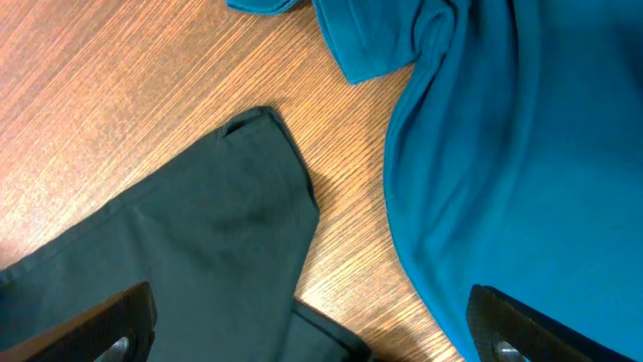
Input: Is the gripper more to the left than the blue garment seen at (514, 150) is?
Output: Yes
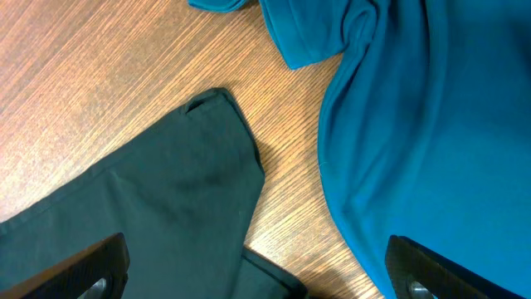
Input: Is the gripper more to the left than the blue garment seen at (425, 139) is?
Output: Yes
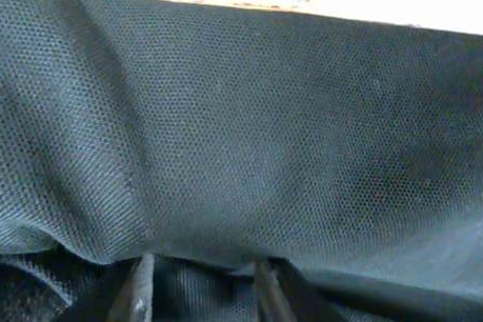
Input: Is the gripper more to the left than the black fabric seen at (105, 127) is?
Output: No
